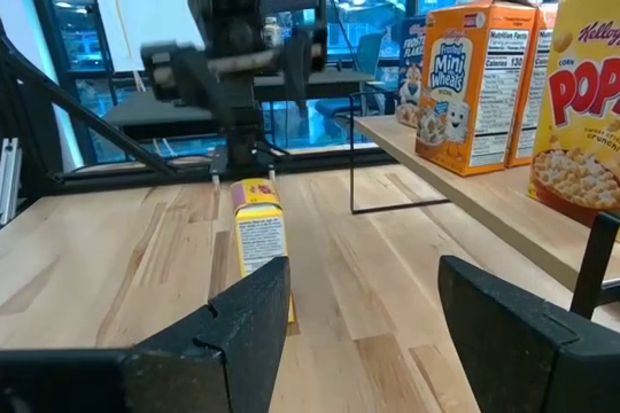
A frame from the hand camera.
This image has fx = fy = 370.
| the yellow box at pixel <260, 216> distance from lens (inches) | 12 |
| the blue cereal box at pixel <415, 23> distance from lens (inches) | 16 |
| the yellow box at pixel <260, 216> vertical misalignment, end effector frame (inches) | 2 down |
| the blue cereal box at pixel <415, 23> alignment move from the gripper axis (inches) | 3 to the right; 4 up |
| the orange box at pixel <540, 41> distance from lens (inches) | 10 |
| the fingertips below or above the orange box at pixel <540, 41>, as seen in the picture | below |
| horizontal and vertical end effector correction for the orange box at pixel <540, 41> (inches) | 5 to the right; 3 up |
